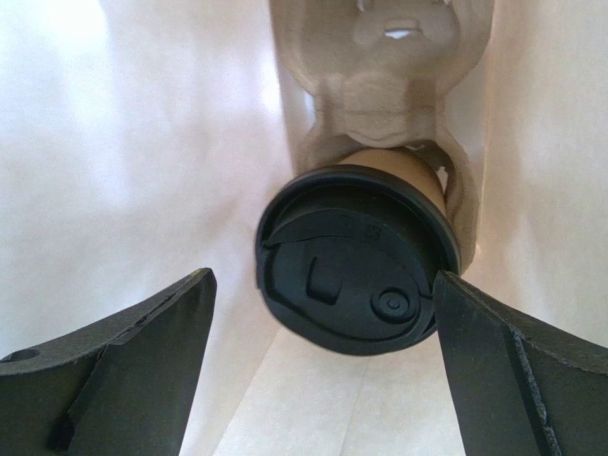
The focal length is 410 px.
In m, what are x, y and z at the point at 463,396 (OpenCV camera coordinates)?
(0.046, 0.048, 0.114)

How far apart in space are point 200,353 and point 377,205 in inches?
3.17

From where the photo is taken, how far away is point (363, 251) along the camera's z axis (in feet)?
0.500

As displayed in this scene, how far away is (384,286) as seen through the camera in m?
0.156

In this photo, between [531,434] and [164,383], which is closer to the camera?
[531,434]

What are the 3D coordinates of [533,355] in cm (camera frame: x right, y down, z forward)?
(4.5, 2.5, 7.7)

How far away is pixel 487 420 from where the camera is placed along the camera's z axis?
0.319 ft

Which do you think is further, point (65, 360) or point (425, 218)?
point (425, 218)

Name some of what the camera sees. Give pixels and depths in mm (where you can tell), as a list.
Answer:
- pulp cup carrier (382, 85)
- takeout coffee (353, 271): 157 mm

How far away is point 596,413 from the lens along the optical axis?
0.189 ft

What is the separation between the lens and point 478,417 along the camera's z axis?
103 millimetres

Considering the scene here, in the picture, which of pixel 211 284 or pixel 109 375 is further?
pixel 211 284

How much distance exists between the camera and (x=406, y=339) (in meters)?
0.160

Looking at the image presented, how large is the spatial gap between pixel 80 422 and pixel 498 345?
0.085m

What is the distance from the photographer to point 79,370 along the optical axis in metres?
0.071

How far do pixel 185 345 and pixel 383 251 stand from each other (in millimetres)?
74

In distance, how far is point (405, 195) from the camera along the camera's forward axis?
6.08 inches

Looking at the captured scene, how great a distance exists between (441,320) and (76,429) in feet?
0.356
